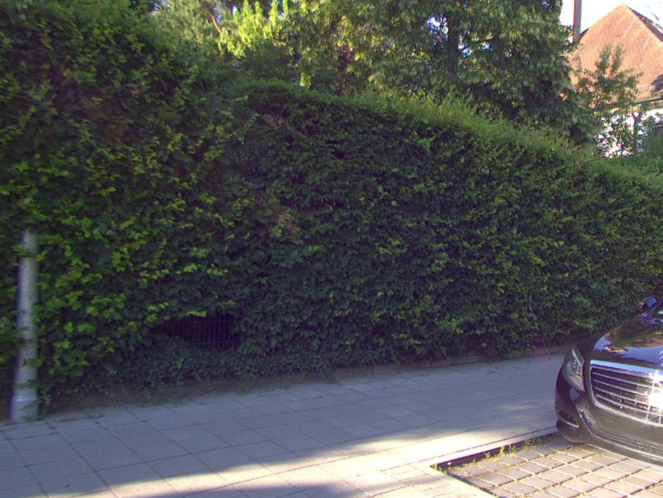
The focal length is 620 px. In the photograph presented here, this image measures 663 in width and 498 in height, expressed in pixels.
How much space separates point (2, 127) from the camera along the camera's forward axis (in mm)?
4785

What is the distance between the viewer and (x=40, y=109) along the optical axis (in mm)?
4932

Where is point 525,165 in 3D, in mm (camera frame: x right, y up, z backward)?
(2558, 1058, -7985)

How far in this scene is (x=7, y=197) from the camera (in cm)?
481

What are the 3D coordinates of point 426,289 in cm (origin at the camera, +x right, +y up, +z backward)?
(112, -45, -719)

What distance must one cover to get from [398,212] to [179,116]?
8.15 feet

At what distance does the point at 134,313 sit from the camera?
17.6 feet

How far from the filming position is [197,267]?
221 inches

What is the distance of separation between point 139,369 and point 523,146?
522 cm

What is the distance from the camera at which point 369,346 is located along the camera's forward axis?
22.9 ft

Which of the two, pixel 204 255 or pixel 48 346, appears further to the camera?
pixel 204 255

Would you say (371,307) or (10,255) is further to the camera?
(371,307)

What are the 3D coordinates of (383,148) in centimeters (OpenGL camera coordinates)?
(57, 104, -669)

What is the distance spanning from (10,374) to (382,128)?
4.08 metres

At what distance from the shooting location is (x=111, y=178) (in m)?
5.19

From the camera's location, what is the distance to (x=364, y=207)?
6.60 m

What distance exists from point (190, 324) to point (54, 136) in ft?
6.85

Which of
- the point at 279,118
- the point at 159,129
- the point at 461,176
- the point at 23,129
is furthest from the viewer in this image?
the point at 461,176

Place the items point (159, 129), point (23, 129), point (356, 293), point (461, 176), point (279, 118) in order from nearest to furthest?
point (23, 129), point (159, 129), point (279, 118), point (356, 293), point (461, 176)

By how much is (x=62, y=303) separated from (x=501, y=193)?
16.6 ft

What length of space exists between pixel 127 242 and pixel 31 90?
1265 millimetres

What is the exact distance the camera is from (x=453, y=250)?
737 cm
